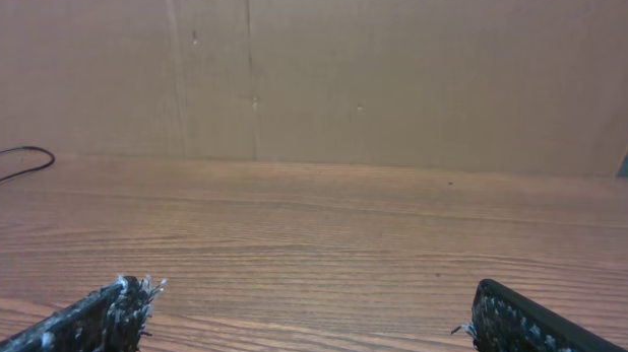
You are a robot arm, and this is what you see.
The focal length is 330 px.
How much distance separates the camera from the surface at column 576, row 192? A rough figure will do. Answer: about 541 mm
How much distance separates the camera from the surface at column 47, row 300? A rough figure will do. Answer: about 331 mm
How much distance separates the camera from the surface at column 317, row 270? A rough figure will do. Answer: about 373 mm
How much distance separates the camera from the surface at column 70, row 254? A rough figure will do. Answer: about 395 mm
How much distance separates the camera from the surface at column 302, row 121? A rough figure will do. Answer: about 615 mm
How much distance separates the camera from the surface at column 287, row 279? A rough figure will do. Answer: about 359 mm
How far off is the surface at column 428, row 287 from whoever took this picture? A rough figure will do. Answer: about 347 mm
